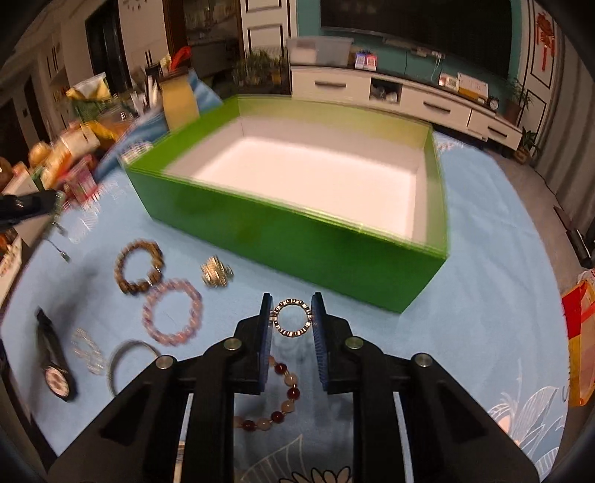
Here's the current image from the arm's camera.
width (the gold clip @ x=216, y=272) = 2.5 cm
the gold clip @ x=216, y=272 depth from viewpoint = 16.7 cm
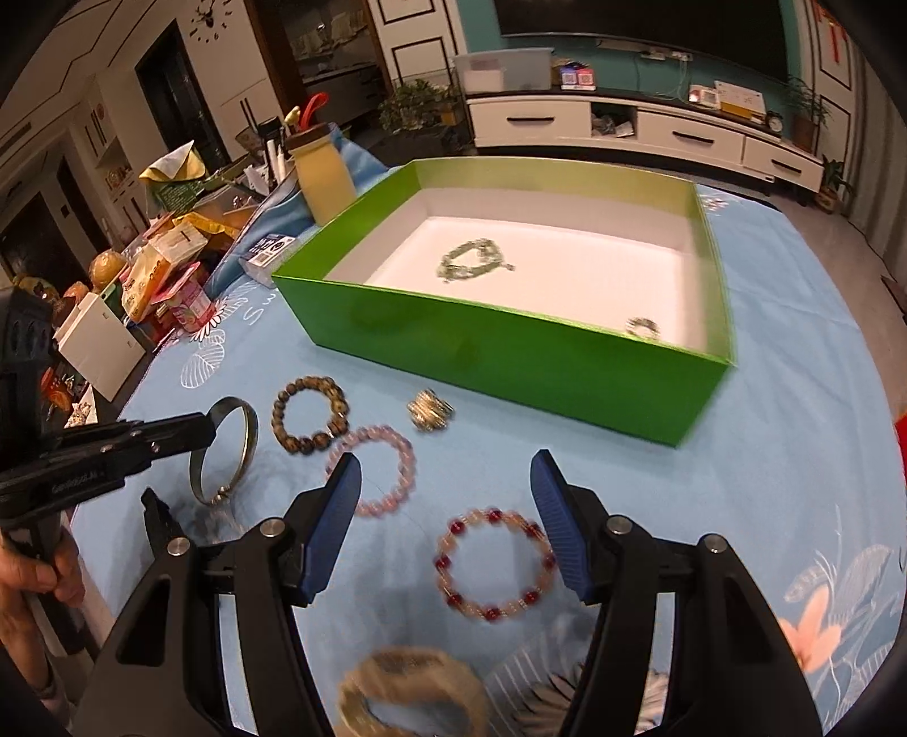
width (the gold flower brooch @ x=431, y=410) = 2.5 cm
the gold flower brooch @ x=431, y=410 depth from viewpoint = 19.5 cm
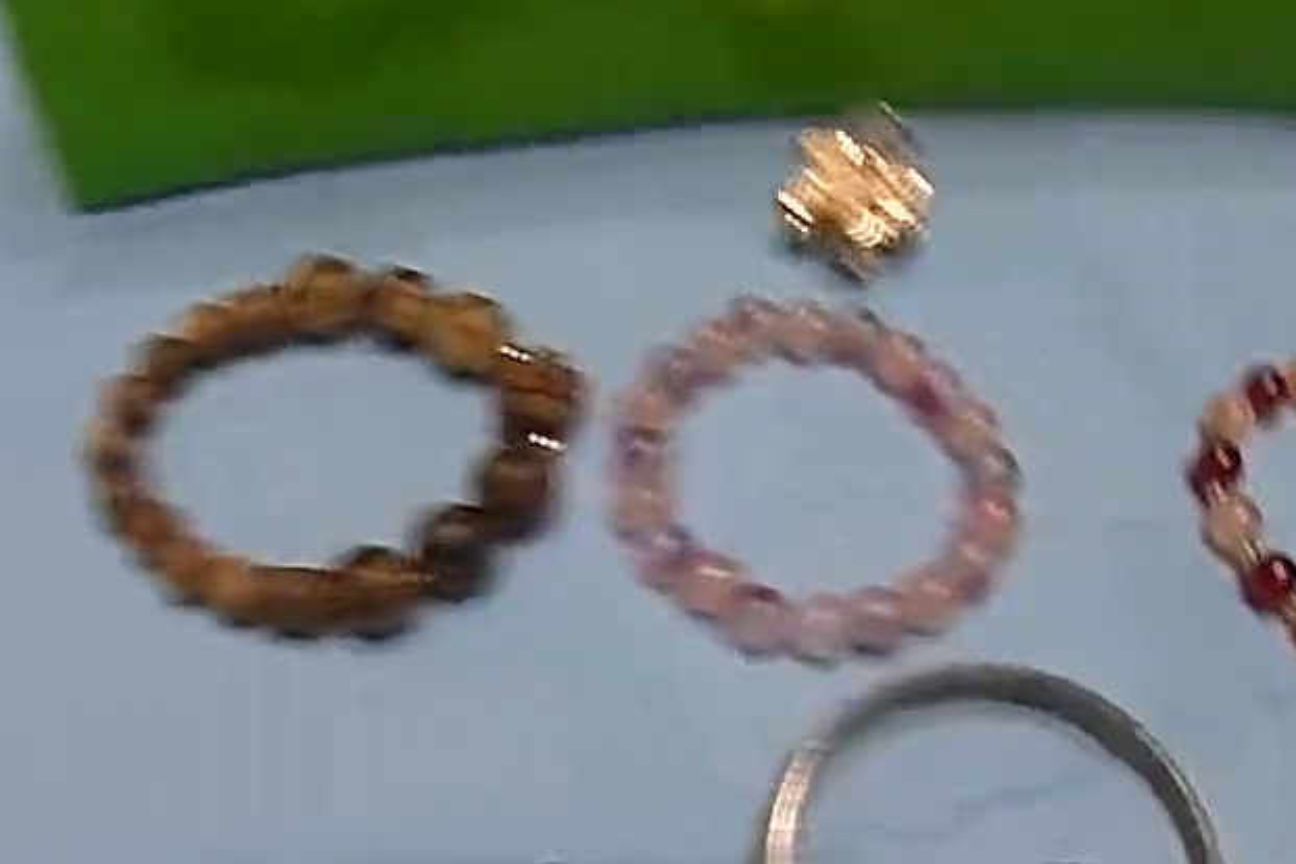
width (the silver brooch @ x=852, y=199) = 2.5 cm
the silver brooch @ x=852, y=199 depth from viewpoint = 18.8 cm
